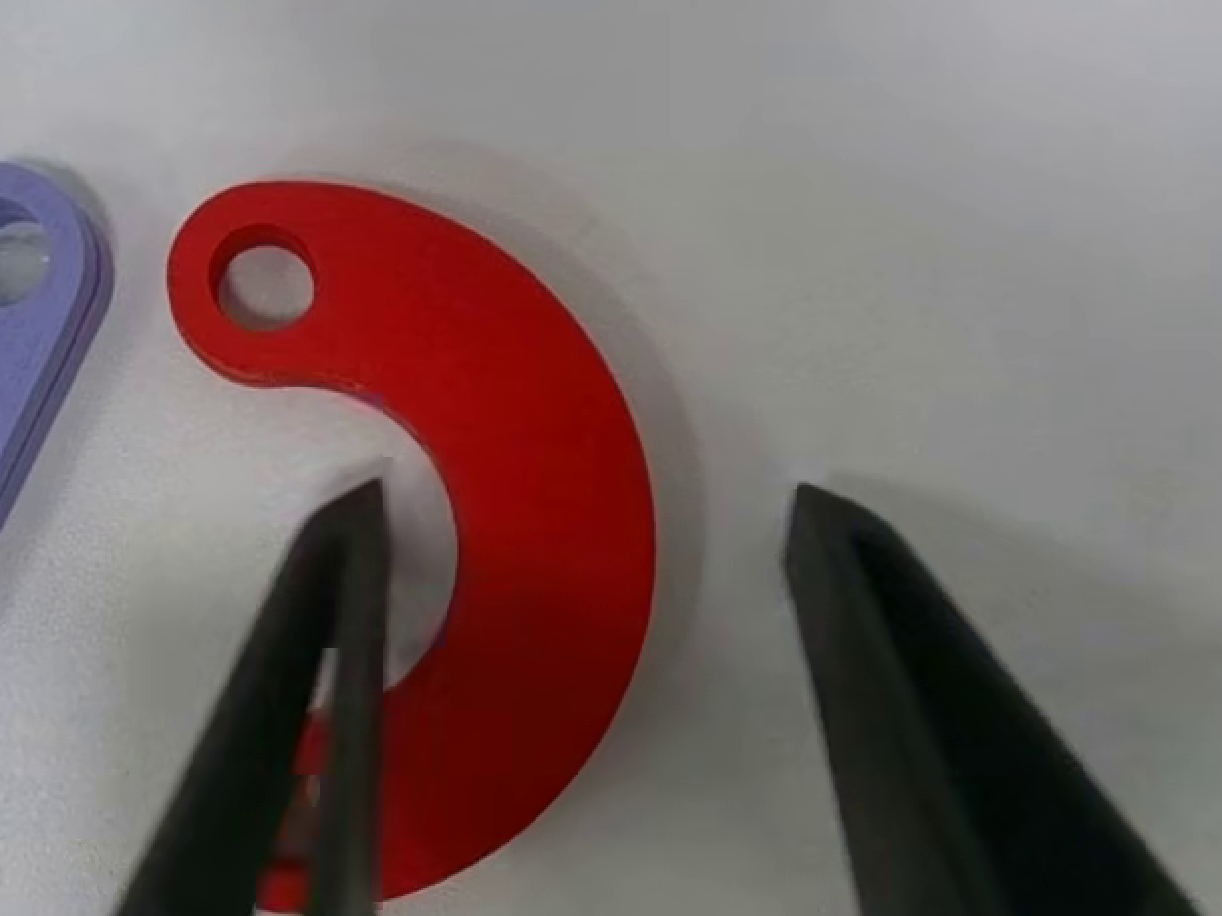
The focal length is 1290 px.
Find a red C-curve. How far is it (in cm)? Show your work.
Position in the image: (436, 334)
Endpoints: (337, 186), (557, 795)
Size in pixels = √((557 - 337)² + (795 - 186)²) = 648 px
Actual size ≈ 6.1 cm
Depth = focal length · actual size / size in pixels = 1290 · 6.1 / 648 = 12.1 cm
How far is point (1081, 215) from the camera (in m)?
0.131
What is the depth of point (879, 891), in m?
0.097
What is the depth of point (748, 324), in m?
0.131
